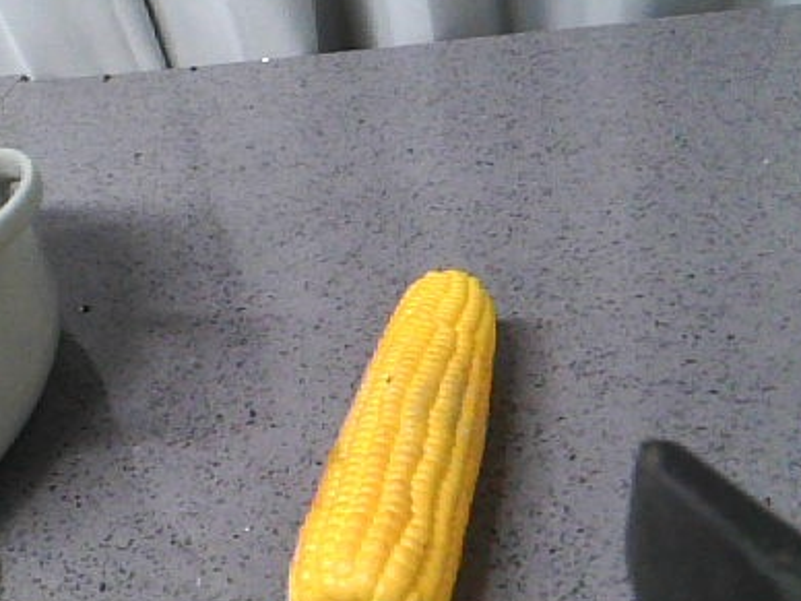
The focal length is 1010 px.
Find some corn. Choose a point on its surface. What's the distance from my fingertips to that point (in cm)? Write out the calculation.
Where the fingertips would meet: at (309, 517), depth ≈ 11.7 cm
Corn: at (374, 562), depth ≈ 29.0 cm
Ahead = object depth - fingertip depth = 29.0 - 11.7 = 17.3 cm
Right of the fingertips ≈ 2.0 cm
Down from the fingertips ≈ 6.0 cm
Total distance = √(ahead² + right² + down²) = √(17.3² + 2.0² + 6.0²) = 18.4 cm
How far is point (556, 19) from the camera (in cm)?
65.8
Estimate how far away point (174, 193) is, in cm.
56.8
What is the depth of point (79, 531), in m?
0.384
